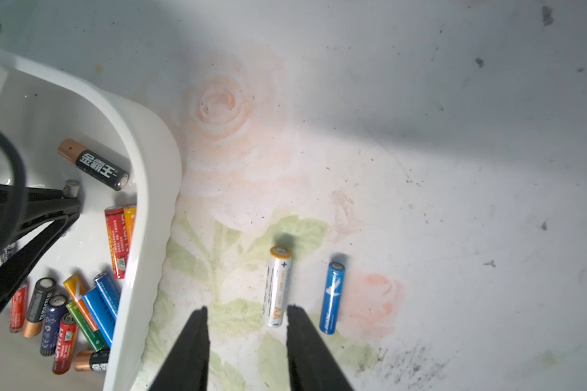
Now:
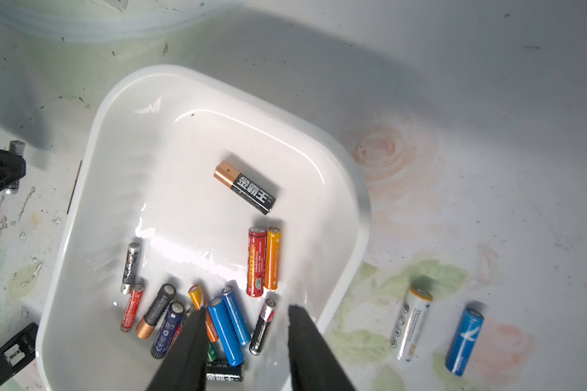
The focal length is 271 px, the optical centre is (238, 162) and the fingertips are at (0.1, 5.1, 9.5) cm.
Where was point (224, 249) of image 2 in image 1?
[92, 233]
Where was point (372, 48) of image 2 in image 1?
out of view
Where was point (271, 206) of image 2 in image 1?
[119, 180]
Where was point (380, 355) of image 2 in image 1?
[259, 323]
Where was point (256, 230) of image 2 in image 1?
[113, 208]
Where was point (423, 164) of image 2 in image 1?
[265, 114]
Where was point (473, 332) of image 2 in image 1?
[334, 286]
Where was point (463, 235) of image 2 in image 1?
[316, 184]
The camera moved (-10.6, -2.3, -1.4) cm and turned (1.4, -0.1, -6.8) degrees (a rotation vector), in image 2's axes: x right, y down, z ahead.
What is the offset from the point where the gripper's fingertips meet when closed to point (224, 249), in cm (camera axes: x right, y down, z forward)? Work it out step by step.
Same point in image 1: (92, 233)
Lens distortion: small
Corrected for the turn = (92, 233) rotated by (-1.4, 0.1, 6.8) degrees = (84, 222)
Parallax in x = 84 - 224 = -140 px
Pixels from centre = 84 - 238 = -154 px
Depth = (focal length * move right - pixels from centre * move ahead) / parallax = (271 * (-10.6) - (-154) * (-1.4)) / (-140) = (-2872.6 - 215.6) / (-140) = -3088.2 / (-140) = 22.1 cm
Right of the camera ≈ -1.2 cm
Down from the camera ≈ 6.6 cm
From the fingertips = (right, down, depth) - fingertips = (-1.2, 6.6, 22.1) - (0.1, 5.1, 9.5) = (-1.3, 1.5, 12.6) cm
Between the fingers? no
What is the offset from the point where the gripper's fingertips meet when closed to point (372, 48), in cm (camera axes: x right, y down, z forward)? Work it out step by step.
Same point in image 1: out of view, so can't triangulate
Depth by eye ≈ 18.4 cm
Right of the camera ≈ 9.0 cm
Down from the camera ≈ -7.3 cm
From the fingertips = (right, down, depth) - fingertips = (9.0, -7.3, 18.4) - (0.1, 5.1, 9.5) = (8.9, -12.4, 8.9) cm
Between the fingers? no
